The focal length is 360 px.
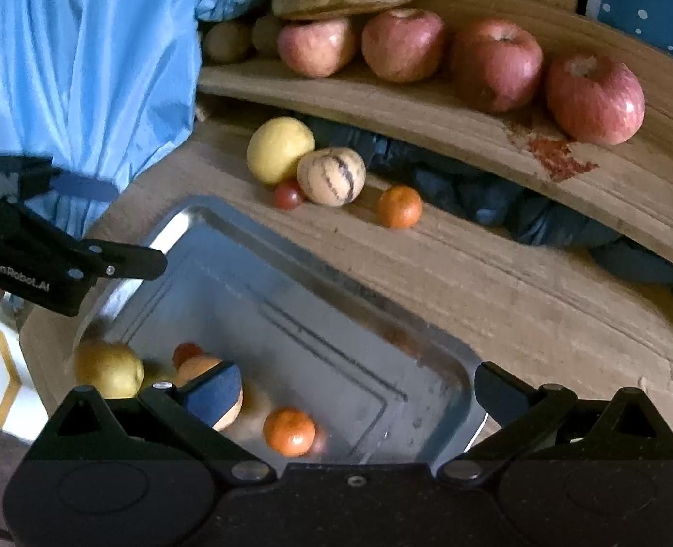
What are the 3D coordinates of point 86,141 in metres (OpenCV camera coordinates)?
(-0.277, -0.144, 0.309)

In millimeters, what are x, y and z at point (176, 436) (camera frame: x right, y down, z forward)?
(-34, 34, 65)

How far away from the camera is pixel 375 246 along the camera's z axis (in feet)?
0.86

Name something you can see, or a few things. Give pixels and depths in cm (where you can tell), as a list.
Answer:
- raised wooden shelf (450,109): 22.5 cm
- tray (198,215): 31.0 cm
- yellow pear (109,369): 21.1 cm
- orange-toned fruit (198,366)

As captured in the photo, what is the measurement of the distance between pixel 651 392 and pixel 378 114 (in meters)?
0.27

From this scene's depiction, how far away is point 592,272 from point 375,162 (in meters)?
0.18

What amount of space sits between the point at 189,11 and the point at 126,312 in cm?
30.5

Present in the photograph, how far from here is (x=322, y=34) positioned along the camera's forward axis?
23.4cm

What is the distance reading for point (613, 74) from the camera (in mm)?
140

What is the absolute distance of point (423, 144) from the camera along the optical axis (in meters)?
0.23

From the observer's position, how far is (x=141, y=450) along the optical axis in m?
0.06

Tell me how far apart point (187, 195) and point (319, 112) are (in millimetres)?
163

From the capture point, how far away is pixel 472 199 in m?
0.24

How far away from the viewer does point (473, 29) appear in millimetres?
184

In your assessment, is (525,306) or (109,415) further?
(525,306)

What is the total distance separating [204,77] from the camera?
13.37 inches

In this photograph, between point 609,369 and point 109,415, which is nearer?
point 109,415
